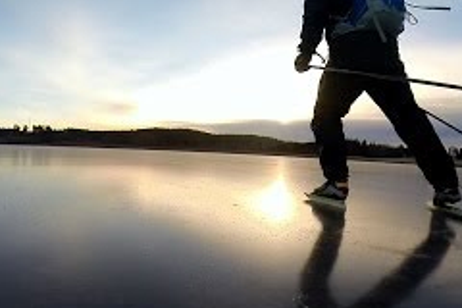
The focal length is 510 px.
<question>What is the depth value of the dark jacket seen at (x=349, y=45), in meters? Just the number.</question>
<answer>2.919</answer>
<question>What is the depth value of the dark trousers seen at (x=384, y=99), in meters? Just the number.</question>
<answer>2.888</answer>
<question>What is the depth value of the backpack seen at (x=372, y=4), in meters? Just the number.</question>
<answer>2.856</answer>
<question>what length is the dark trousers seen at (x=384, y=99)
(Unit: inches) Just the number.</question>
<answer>40.4</answer>
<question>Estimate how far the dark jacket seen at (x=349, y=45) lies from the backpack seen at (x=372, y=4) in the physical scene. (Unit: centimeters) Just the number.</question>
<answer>24.8</answer>
